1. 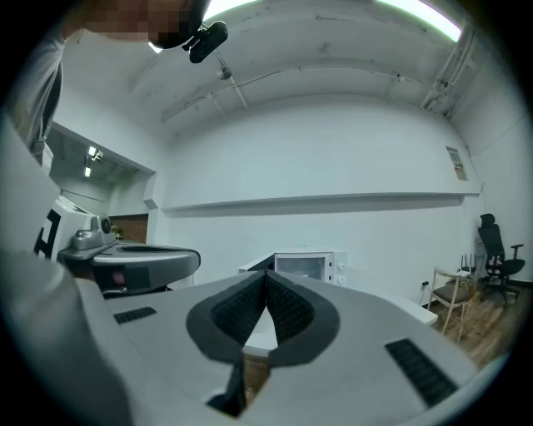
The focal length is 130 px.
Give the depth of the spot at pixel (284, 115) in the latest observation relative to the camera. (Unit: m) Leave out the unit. 1.36
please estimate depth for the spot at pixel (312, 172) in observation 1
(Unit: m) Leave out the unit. 1.15
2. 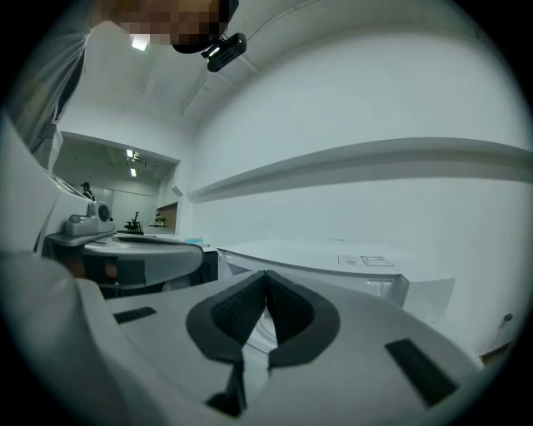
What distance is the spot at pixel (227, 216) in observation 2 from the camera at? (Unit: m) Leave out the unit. 1.29
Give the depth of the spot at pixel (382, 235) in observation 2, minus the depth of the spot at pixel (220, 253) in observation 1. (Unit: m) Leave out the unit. -0.93
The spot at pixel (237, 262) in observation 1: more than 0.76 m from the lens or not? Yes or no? Yes
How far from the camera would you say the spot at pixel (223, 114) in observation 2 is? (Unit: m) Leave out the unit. 1.40
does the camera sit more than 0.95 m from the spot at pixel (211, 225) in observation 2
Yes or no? Yes
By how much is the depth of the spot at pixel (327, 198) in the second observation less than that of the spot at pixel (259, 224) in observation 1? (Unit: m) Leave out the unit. 0.66
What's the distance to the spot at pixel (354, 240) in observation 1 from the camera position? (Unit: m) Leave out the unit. 1.06
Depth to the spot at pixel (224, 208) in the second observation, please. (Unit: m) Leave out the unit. 1.34
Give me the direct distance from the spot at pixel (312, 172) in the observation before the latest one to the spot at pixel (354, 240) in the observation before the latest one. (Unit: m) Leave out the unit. 0.78
